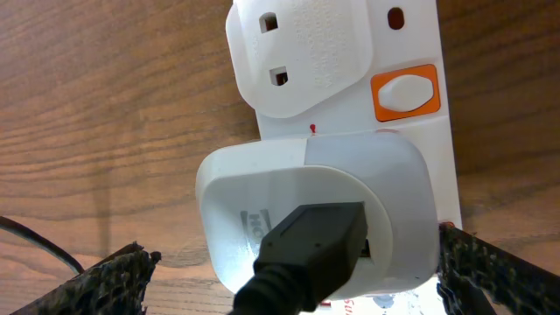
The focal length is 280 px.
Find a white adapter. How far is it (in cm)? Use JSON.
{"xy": [337, 60], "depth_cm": 9.0}
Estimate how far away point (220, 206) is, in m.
0.08
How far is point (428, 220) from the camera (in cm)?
6.6
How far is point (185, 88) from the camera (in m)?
0.15
